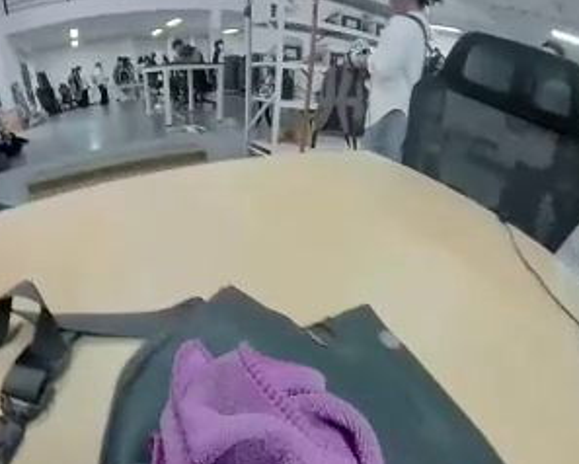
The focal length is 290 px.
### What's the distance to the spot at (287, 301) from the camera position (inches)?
11.7 in

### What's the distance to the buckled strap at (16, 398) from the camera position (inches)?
5.0 in

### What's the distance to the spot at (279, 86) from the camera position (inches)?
117.0 in

